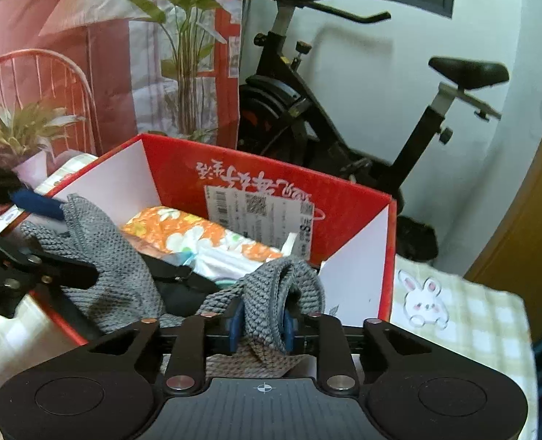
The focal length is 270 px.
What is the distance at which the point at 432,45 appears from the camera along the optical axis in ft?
2.382

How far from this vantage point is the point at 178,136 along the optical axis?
777mm

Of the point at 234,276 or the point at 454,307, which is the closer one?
the point at 234,276

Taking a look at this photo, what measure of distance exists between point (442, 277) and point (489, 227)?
0.384 meters

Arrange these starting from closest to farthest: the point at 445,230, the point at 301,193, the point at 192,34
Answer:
the point at 301,193, the point at 192,34, the point at 445,230

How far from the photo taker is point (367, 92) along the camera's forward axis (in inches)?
38.38

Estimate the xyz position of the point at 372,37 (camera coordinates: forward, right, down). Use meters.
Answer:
(0.844, 0.402, -0.725)

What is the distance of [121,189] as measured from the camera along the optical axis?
0.955ft

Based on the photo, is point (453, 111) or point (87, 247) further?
point (453, 111)

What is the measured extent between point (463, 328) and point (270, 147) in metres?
0.909

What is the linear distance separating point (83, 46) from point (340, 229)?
0.639 meters

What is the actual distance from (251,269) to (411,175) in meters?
1.031

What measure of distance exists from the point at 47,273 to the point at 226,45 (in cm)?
85.4

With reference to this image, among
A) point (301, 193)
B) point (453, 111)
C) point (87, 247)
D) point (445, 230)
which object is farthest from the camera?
point (445, 230)

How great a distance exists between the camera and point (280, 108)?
92.1 cm

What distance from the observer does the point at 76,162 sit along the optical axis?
0.497 metres

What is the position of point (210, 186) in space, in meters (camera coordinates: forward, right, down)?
(0.309, -0.069, -0.039)

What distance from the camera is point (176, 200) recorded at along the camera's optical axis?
0.342 m

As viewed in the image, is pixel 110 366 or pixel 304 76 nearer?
pixel 110 366

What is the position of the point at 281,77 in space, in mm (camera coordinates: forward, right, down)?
(882, 40, -509)

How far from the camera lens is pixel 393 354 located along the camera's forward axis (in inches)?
2.49

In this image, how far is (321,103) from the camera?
1108mm

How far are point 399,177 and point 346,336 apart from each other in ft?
2.731
